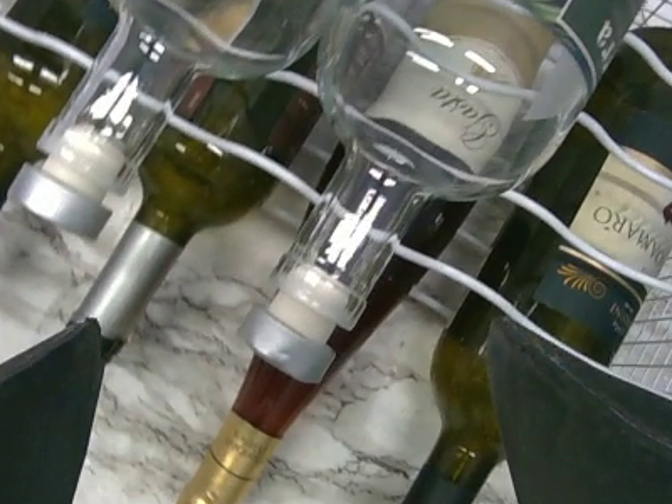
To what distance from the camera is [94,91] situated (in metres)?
0.219

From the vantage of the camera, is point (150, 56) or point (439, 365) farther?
point (439, 365)

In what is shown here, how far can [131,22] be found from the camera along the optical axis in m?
0.219

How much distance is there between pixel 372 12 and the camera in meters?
0.211

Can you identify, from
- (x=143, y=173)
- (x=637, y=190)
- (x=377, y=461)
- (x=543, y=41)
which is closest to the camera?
(x=543, y=41)

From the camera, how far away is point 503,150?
0.210 metres

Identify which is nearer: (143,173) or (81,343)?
(81,343)

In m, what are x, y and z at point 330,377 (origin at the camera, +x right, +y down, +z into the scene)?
(-0.003, 0.061, 0.319)

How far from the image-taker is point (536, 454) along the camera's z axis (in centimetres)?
11.6

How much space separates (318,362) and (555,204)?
15.1cm

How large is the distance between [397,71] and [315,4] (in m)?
0.038

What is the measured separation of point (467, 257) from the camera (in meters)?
0.369

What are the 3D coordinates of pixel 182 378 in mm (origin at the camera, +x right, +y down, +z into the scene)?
(-84, 69, 359)

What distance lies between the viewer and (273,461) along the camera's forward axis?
35.3cm

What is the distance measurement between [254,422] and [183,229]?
0.099 m

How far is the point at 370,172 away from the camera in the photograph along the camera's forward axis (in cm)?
22.0

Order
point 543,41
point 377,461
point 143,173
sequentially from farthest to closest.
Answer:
point 377,461, point 143,173, point 543,41

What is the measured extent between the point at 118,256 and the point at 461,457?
0.186 meters

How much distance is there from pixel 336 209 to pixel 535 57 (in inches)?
3.03

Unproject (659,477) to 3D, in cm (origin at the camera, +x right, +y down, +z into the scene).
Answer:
(3.6, 2.5, 7.4)

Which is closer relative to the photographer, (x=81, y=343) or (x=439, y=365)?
(x=81, y=343)

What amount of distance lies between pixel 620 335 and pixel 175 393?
22.7 cm

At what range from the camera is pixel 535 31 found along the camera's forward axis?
7.62 inches
